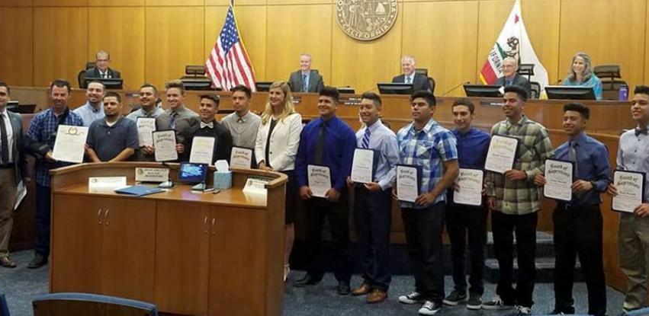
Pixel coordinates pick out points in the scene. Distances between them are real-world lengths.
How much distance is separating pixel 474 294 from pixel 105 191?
260 centimetres

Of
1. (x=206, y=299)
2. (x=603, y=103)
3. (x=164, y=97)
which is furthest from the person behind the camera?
(x=164, y=97)

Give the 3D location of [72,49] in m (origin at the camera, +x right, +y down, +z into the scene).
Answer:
(-4.71, -2.02, 12.52)

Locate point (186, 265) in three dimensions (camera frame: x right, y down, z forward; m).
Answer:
(-0.83, 0.64, 4.03)

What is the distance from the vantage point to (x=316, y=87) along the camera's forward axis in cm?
902

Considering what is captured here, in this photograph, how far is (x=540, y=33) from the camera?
10.2 meters

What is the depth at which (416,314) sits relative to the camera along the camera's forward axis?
463 cm

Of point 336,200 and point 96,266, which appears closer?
point 96,266

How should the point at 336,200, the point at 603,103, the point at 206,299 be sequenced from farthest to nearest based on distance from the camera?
1. the point at 603,103
2. the point at 336,200
3. the point at 206,299

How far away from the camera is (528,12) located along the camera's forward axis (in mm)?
10204

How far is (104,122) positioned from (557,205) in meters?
3.57

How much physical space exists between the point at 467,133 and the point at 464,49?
615 centimetres

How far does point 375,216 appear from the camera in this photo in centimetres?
490

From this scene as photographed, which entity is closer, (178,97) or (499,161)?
(499,161)

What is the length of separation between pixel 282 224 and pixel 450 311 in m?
1.43

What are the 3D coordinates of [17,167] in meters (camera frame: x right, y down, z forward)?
(-2.59, 0.08, 5.67)

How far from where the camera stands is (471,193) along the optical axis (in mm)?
4540

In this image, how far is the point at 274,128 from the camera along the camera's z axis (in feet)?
16.9

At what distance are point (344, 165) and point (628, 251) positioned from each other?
200 cm

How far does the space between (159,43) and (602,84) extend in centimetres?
749

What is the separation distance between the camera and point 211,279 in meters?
3.99

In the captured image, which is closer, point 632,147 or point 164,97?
point 632,147

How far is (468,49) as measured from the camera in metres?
10.5
